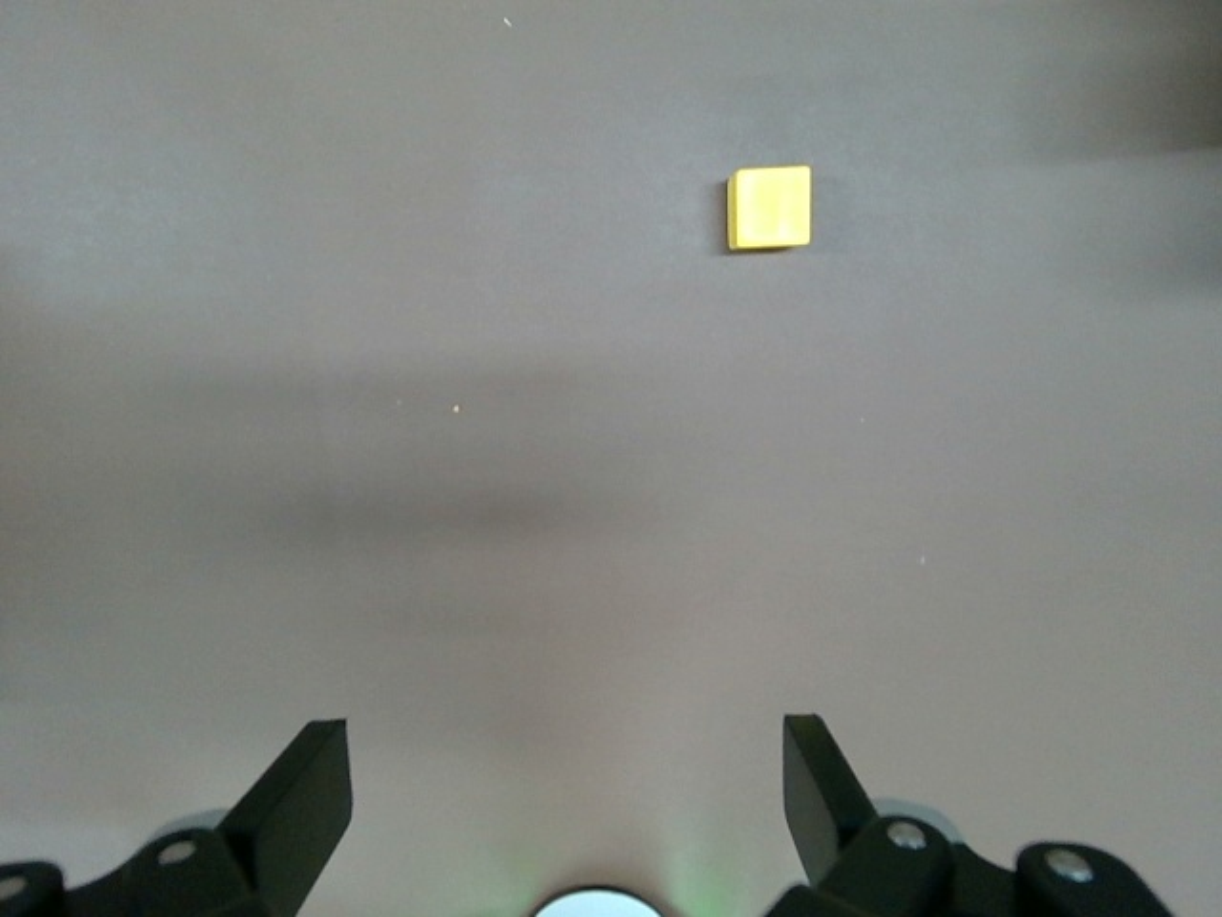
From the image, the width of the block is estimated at 6 cm.
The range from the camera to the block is 49 cm.
